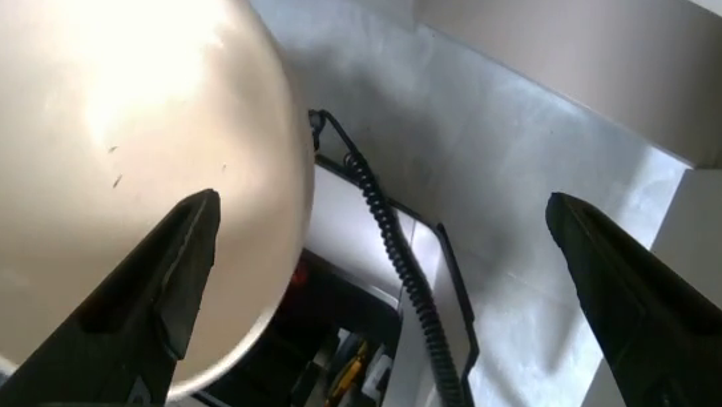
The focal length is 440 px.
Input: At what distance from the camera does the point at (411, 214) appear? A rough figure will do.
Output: ~0.48 meters.
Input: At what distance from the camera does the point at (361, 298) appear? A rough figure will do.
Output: ~0.49 meters.
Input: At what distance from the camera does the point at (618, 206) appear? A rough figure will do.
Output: ~0.64 meters.
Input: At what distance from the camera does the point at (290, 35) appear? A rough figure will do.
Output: ~0.67 meters.
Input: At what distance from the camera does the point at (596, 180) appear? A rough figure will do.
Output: ~0.64 meters.
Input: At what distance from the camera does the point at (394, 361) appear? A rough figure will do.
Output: ~0.49 meters.
